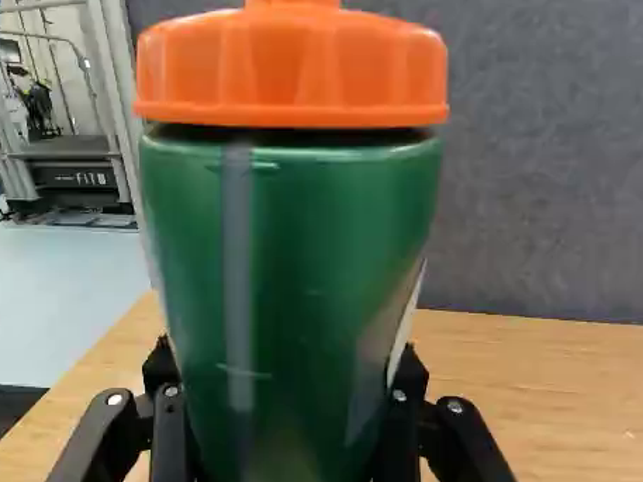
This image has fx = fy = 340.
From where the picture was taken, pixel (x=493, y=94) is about 46.1cm away.
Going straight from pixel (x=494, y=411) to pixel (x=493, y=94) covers 38.5cm.
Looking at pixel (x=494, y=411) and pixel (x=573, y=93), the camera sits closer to pixel (x=494, y=411).
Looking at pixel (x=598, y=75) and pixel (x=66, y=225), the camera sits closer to pixel (x=598, y=75).
